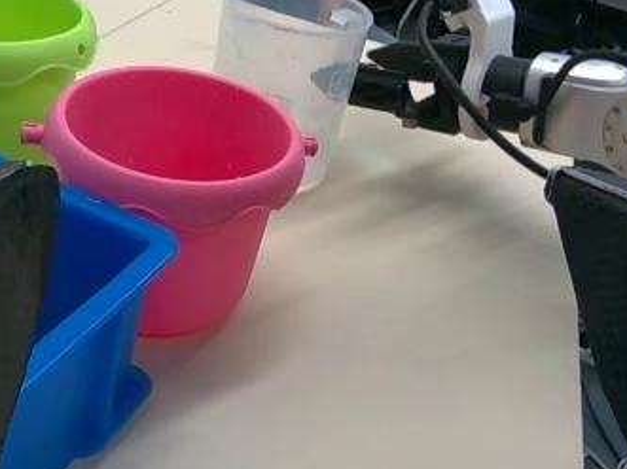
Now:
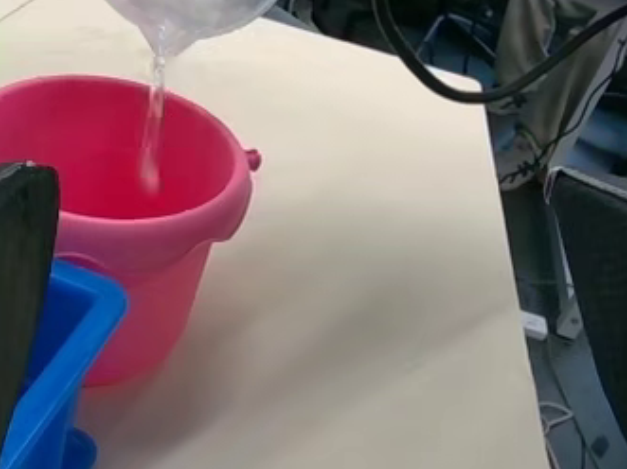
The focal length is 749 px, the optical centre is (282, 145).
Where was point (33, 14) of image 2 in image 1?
[145, 26]
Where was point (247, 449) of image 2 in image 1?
[289, 405]
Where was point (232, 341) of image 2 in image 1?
[288, 313]
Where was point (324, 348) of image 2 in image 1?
[375, 329]
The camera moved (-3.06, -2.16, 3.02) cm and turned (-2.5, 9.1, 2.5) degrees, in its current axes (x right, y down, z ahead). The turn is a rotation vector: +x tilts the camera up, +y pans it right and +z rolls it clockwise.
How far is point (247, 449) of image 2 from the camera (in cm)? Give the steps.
In image 1: (289, 405)
Lens distortion: small
Corrected for the turn = (289, 405) rotated by (2.5, -9.1, -2.5) degrees = (181, 373)
Shift in y = 373 − 449 = -76 px
Pixels from centre = 373 − 145 = 228 px
Depth = (focal length × move down − pixels from centre × move ahead) ÷ shift = (749 × (-2.16) − 228 × 3.02) ÷ (-76) = (-1617.84 − 688.56) ÷ (-76) = -2306.4 ÷ (-76) = 30.3 cm
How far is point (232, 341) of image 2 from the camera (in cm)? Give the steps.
In image 1: (288, 313)
Lens distortion: small
Corrected for the turn = (288, 313) rotated by (2.5, -9.1, -2.5) degrees = (175, 283)
Shift in y = 283 − 341 = -58 px
Pixels from centre = 283 − 145 = 138 px
Depth = (focal length × move down − pixels from centre × move ahead) ÷ shift = (749 × (-2.16) − 138 × 3.02) ÷ (-58) = (-1617.84 − 416.76) ÷ (-58) = -2034.6 ÷ (-58) = 35.1 cm
